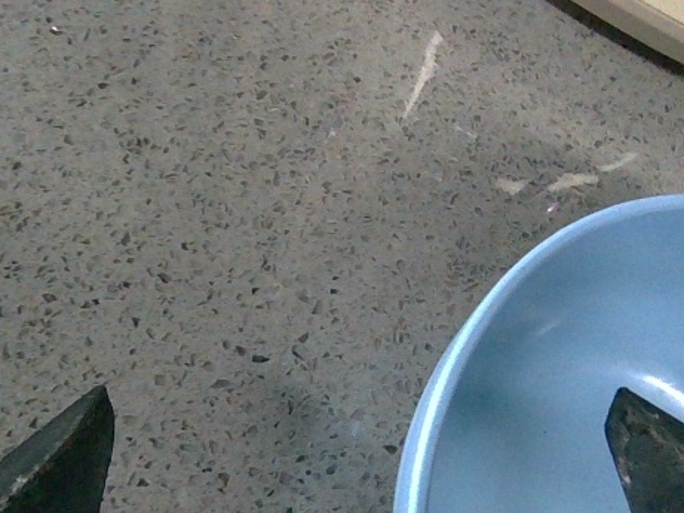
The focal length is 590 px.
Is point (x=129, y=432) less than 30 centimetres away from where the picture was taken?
yes
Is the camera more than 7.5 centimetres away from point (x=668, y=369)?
yes
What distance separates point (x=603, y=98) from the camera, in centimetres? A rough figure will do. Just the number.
20
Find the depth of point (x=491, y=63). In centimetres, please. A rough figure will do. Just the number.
20
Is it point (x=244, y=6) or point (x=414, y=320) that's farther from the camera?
point (x=244, y=6)
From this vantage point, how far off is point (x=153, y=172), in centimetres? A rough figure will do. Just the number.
16
